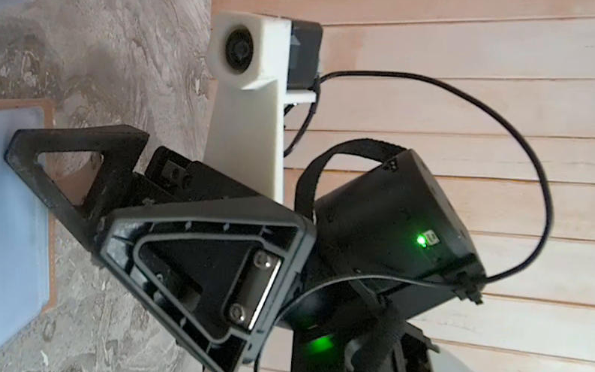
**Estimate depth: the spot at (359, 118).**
72.1 cm

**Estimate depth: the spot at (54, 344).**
26.8 cm

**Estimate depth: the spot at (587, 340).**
76.7 cm

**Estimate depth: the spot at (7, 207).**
19.8 cm

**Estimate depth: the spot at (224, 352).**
19.7 cm

